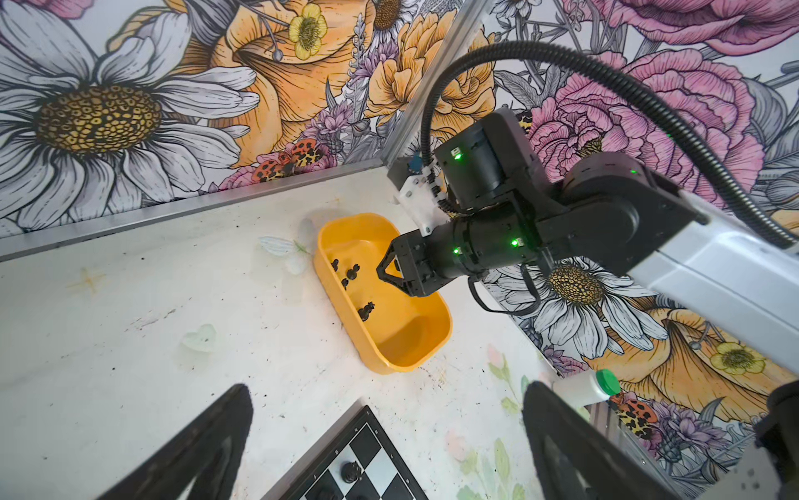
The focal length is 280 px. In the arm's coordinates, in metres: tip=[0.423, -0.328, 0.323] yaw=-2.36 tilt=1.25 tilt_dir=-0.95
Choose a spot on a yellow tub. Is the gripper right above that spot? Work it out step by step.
Yellow tub: pixel (406, 330)
Where the gripper would land: (256, 482)
Offset right in the picture ≈ 0.185 m
Offset up in the picture ≈ 0.195 m
Picture right, in the arm's axes = (cos(yaw), sin(yaw)) = (cos(-2.36), sin(-2.36)) = (-0.710, -0.704)
Picture up, in the arm's axes = (-sin(yaw), cos(yaw)) = (0.704, -0.710)
Move = offset right * picture right + offset up * picture up = 0.185 * (-0.710, -0.704) + 0.195 * (0.704, -0.710) = (0.006, -0.269) m
Goal = tip + move = (0.423, -0.328) + (0.006, -0.269) = (0.429, -0.597) m
Distance to move = sqrt(0.006^2 + (-0.269)^2) = 0.269 m
Lined up (within 0.02 m)? 0.269 >= 0.02, so no
